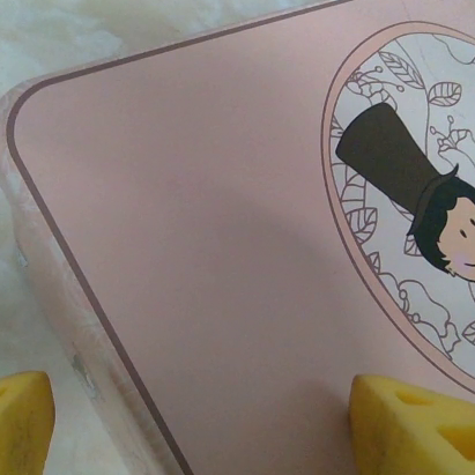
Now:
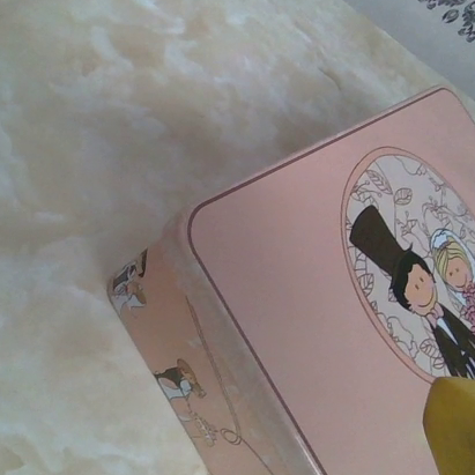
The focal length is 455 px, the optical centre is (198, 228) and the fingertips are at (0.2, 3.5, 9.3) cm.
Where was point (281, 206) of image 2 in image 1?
[208, 94]
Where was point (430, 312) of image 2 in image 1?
out of view
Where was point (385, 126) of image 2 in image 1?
out of view
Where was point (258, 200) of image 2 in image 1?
[160, 80]
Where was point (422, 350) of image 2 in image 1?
[467, 339]
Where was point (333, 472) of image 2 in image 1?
out of view
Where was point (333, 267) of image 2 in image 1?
[298, 194]
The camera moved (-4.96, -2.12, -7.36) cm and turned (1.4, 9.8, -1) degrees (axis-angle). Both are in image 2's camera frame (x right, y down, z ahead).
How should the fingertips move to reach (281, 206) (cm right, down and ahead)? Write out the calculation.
In image 1: (208, 94)
Lens distortion: small
With the camera's turn undone = (208, 94) rotated by (-1.4, -9.8, 1) degrees = (132, 104)
Parallax in x = 132 − 281 = -149 px
Pixels from centre = 132 − 198 = -66 px
Depth = (focal length × move right − pixels from centre × move ahead) ÷ parallax = (455 × (-4.96) − (-66) × (-7.36)) ÷ (-149) = (-2256.8 − 485.76) ÷ (-149) = -2742.56 ÷ (-149) = 18.4 cm
Right of the camera = (x − centre x) × depth ÷ focal length = (281 − 198) × 18.4 ÷ 455 = 3.4 cm
Down from the camera = (y − centre y) × depth ÷ focal length = (206 − 228) × 18.4 ÷ 455 = -0.9 cm
Offset = (right, down, depth) − fingertips = (3.4, -0.9, 18.4) − (0.2, 3.5, 9.3) = (3.2, -4.4, 9.1) cm
Would closing now pinch that exact spot? no
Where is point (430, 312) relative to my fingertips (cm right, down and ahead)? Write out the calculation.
In image 1: out of view, so can't triangulate
Depth ≈ 20.5 cm
Right of the camera = (x − centre x) × depth ÷ focal length = (430 − 198) × 20.5 ÷ 455 = 10.5 cm
Down from the camera = (y − centre y) × depth ÷ focal length = (312 − 228) × 20.5 ÷ 455 = 3.8 cm
Offset = (right, down, depth) − fingertips = (10.5, 3.8, 20.5) − (0.2, 3.5, 9.3) = (10.3, 0.3, 11.2) cm
Would closing now pinch that exact spot? no
